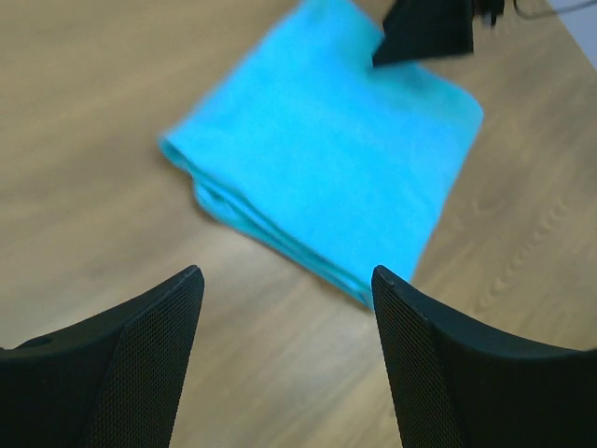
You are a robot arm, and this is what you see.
Prompt: How far to the side of the end effector does the cloth @ <328, 156> lie?
Response: right: 3.0cm

Prompt: Estimate how much forward motion is left before the fingertips draw level with the cloth @ <328, 156>.
Response: 16.1cm

